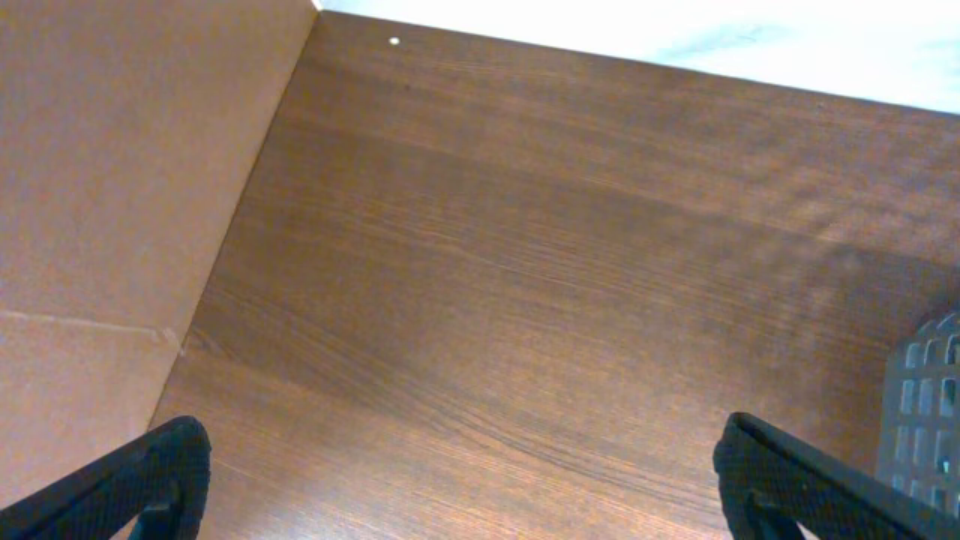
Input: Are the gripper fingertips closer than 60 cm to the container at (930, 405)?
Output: yes
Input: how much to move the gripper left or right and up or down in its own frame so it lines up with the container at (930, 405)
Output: right: 31.8 cm, down: 16.3 cm
